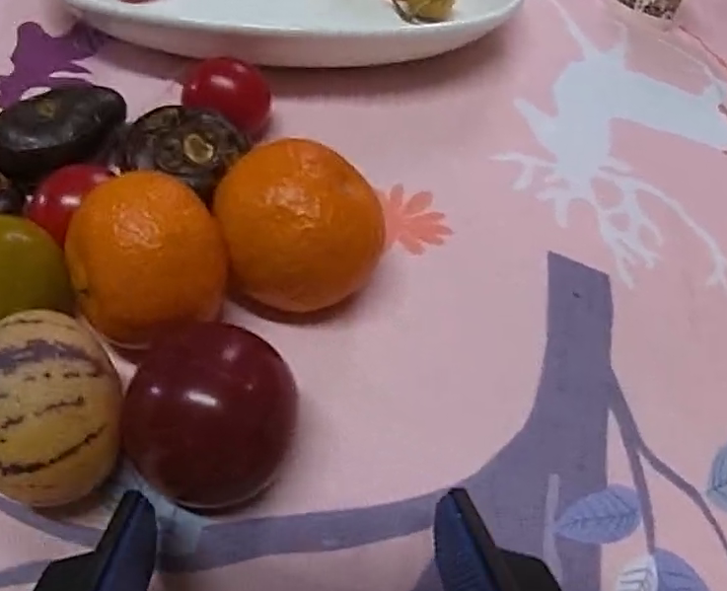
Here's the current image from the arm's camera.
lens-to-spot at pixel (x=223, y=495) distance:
12 cm
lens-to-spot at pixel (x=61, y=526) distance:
12 cm
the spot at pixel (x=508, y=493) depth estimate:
15 cm
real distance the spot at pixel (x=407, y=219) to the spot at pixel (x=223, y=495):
11 cm
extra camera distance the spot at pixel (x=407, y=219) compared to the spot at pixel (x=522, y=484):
5 cm
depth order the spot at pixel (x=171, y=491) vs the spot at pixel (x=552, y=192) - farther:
the spot at pixel (x=552, y=192)
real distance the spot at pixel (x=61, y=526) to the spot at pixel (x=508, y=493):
11 cm
